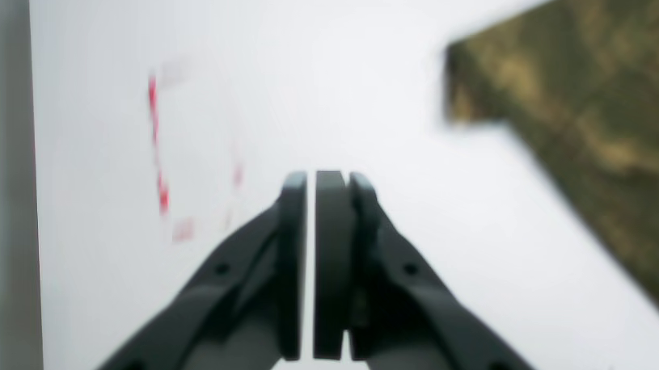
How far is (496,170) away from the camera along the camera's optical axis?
1.065 feet

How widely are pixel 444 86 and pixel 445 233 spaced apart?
0.114 metres

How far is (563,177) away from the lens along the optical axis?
1.013 feet

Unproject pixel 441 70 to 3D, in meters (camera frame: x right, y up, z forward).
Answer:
(0.087, 0.087, 0.350)

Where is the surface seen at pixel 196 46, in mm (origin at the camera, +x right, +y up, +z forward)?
(-125, 129, 424)

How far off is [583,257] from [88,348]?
0.408 metres

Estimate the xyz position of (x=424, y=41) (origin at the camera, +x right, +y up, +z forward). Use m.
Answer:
(0.075, 0.112, 0.359)

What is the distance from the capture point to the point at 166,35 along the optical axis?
17.23 inches

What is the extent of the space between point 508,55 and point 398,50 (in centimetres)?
8.3

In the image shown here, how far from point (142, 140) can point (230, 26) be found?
0.440ft

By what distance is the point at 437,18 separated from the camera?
360 millimetres

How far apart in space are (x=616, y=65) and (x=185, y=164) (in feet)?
1.133

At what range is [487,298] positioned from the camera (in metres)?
0.305

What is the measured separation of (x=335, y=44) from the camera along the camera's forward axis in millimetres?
381

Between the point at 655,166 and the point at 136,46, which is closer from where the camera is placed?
the point at 655,166

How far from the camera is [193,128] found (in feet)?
1.325

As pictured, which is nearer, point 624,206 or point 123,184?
point 624,206

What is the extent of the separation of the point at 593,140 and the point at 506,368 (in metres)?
0.299

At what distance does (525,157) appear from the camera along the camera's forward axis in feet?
1.054

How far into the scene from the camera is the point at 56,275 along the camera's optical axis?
16.22 inches
